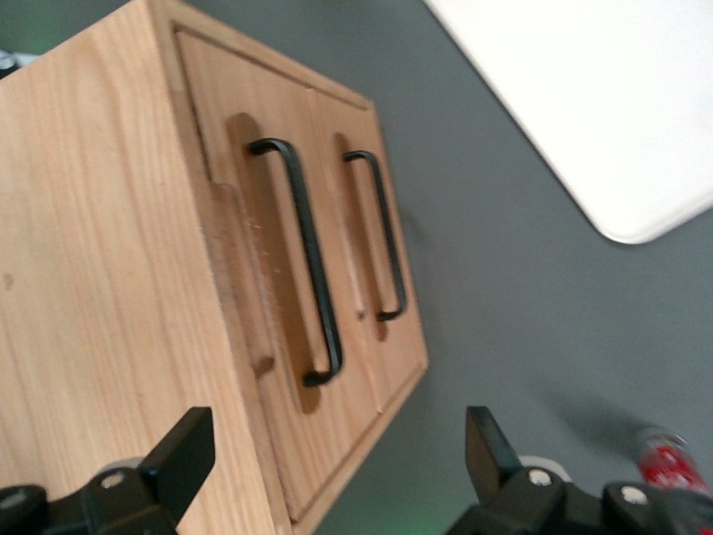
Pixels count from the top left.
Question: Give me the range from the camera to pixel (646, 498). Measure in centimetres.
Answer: Maybe 8.7 cm.

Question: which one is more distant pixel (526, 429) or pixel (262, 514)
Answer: Farther: pixel (526, 429)

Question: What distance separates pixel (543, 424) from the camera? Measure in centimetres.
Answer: Depth: 52.1 cm.

